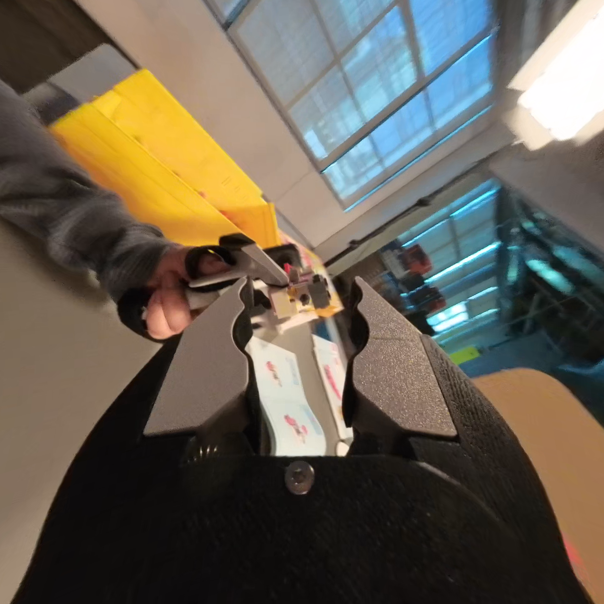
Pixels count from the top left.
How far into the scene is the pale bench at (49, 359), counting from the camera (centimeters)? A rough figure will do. I'd say 20 centimeters.
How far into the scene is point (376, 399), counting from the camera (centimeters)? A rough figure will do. I'd say 7 centimeters.
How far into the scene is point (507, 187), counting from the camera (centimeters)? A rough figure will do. I'd say 293 centimeters.
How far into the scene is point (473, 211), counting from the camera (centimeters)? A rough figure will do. I'd say 430 centimeters.
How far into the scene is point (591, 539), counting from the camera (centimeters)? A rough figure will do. I'd say 30 centimeters.
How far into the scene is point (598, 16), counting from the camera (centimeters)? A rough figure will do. I'd say 61 centimeters.
